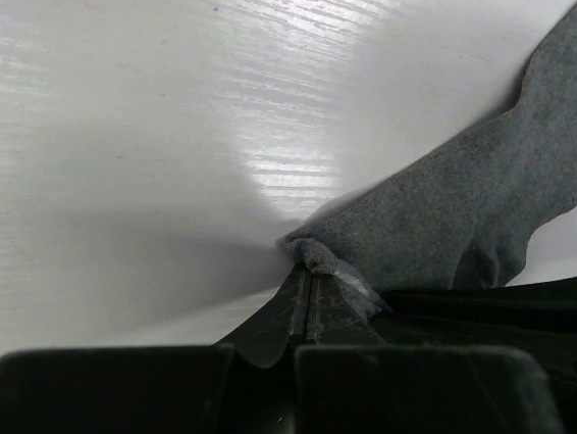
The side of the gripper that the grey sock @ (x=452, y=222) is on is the right.
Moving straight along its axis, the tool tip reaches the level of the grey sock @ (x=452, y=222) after 2.5 cm.
